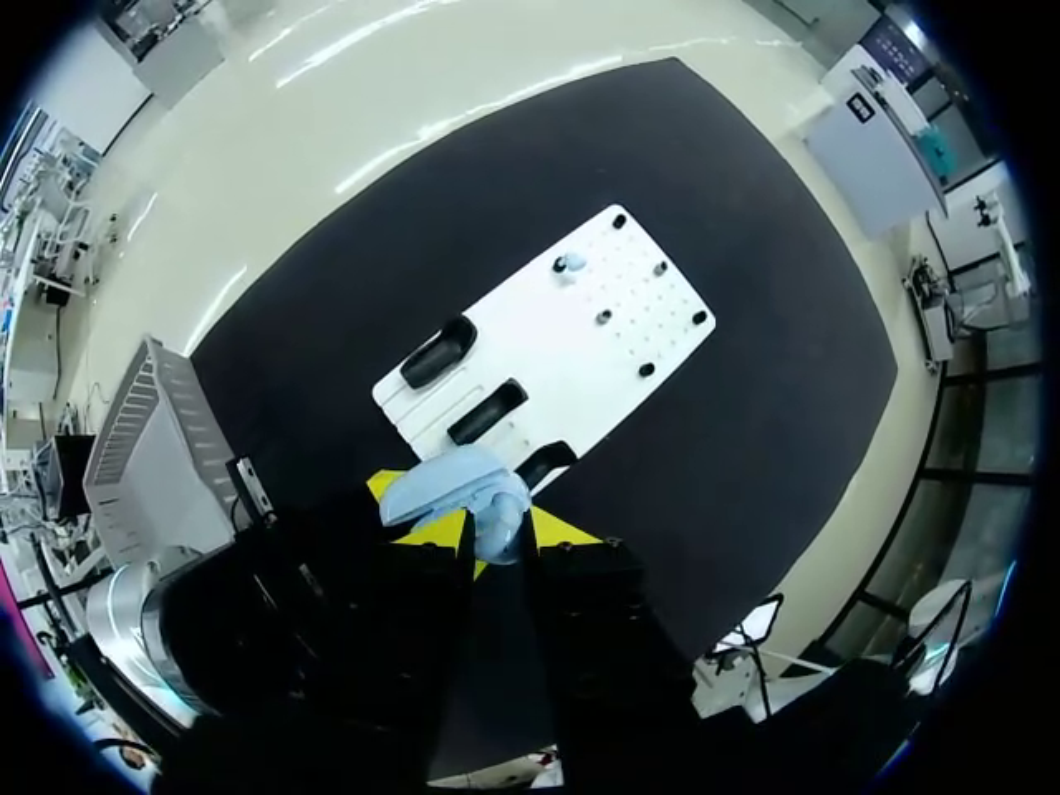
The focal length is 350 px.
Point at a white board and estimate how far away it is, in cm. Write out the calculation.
Location: (575, 365)
Endpoints: (492, 291), (605, 434)
Span in pixels = sqrt((605 - 492)^2 + (434 - 291)^2) = 182 px
True span ≈ 15.7 cm
Distance = focal length * true span / span in pixels = 350 * 15.7 / 182 = 30.2 cm
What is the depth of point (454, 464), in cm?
10.9
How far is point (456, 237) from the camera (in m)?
0.30
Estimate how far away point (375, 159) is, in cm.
31.3
